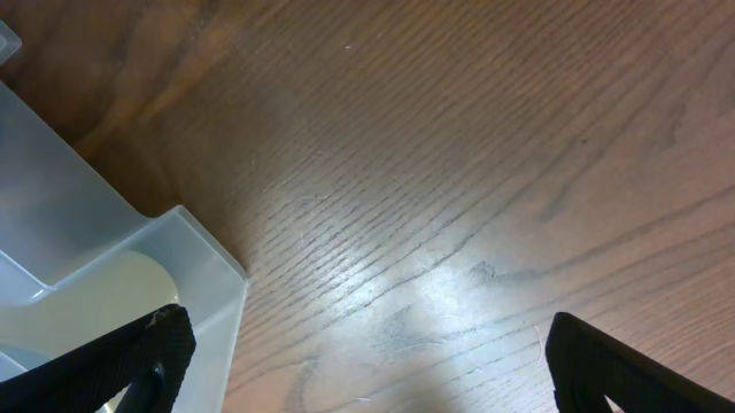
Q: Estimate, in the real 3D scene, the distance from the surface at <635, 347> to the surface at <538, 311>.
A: 84 millimeters
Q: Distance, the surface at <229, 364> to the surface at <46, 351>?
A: 113 millimeters
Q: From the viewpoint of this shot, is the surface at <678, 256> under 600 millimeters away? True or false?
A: true
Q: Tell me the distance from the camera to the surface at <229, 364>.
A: 252 millimeters
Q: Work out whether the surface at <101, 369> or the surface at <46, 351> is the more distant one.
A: the surface at <46, 351>
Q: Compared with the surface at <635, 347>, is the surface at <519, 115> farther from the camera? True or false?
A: false
